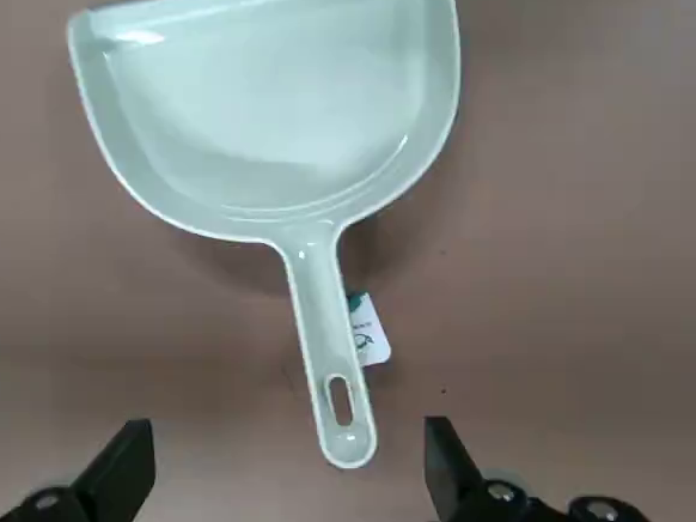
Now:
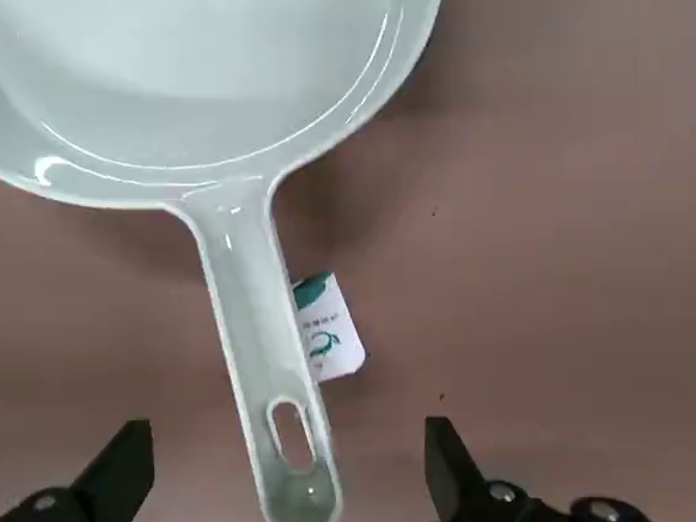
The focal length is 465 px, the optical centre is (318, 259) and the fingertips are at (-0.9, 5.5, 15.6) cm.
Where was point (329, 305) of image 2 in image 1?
[364, 316]
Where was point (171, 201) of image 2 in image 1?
[265, 235]
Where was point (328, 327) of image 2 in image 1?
[364, 330]
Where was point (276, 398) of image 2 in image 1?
[332, 374]
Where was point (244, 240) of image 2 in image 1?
[317, 264]
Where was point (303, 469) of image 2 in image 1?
[346, 424]
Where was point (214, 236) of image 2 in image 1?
[296, 260]
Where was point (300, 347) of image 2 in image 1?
[351, 340]
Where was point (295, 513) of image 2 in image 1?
[343, 449]
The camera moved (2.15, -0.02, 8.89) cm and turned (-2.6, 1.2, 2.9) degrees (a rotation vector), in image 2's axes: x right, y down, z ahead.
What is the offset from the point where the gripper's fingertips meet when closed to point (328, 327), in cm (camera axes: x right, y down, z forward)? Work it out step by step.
Same point in image 1: (364, 330)
Lens distortion: small
Without the rotation = (364, 330) rotated by (2.6, -1.2, -2.9) degrees = (357, 306)
Shift in x = 357 − 328 = 29 px
Pixels from centre = 357 − 318 = 39 px
Depth = (focal length × move right − pixels from centre × move ahead) / shift = (465 × 2.15 − 39 × 8.89) / 29 = (999.75 − 346.71) / 29 = 653.04 / 29 = 22.5 cm
Right of the camera = (x − centre x) × depth / focal length = (328 − 318) × 22.5 / 465 = 0.5 cm
Down from the camera = (y − centre y) × depth / focal length = (327 − 259) × 22.5 / 465 = 3.3 cm
From the fingertips = (right, down, depth) − fingertips = (0.5, 3.3, 22.5) − (-0.9, 5.5, 15.6) = (1.4, -2.2, 6.9) cm
If I closed now, would that point be between the fingertips? no
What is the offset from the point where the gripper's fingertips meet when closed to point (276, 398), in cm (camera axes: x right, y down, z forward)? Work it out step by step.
Same point in image 1: (332, 374)
Lens distortion: small
Without the rotation = (332, 374) rotated by (2.6, -1.2, -2.9) degrees = (327, 351)
Shift in x = 327 − 276 = 51 px
Pixels from centre = 327 − 318 = 9 px
Depth = (focal length × move right − pixels from centre × move ahead) / shift = (465 × 2.15 − 9 × 8.89) / 51 = (999.75 − 80.01) / 51 = 919.74 / 51 = 18.0 cm
Right of the camera = (x − centre x) × depth / focal length = (276 − 318) × 18.0 / 465 = -1.6 cm
Down from the camera = (y − centre y) × depth / focal length = (398 − 259) × 18.0 / 465 = 5.4 cm
From the fingertips = (right, down, depth) − fingertips = (-1.6, 5.4, 18.0) − (-0.9, 5.5, 15.6) = (-0.7, -0.1, 2.4) cm
If I closed now, would that point be between the fingertips? no
